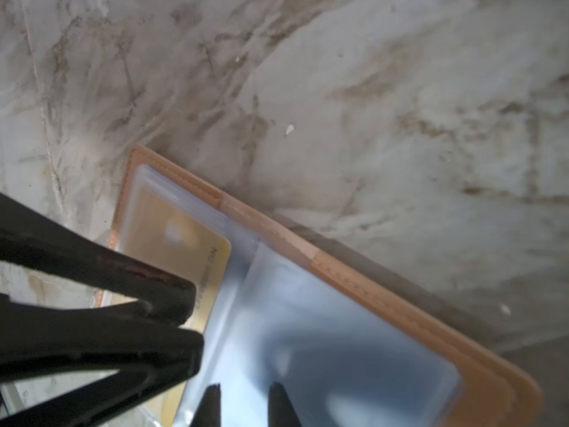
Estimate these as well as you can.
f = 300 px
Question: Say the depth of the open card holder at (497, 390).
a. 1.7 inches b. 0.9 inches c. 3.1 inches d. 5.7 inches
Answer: c

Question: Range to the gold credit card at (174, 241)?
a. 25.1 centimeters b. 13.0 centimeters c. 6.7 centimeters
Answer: b

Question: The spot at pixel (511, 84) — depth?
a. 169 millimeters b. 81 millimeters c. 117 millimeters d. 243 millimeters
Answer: b

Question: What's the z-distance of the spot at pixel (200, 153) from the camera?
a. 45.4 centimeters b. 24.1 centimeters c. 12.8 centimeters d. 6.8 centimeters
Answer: c

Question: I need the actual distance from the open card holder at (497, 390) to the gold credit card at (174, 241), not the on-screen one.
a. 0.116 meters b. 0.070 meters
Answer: a

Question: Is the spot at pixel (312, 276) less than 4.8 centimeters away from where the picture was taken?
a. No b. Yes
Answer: a

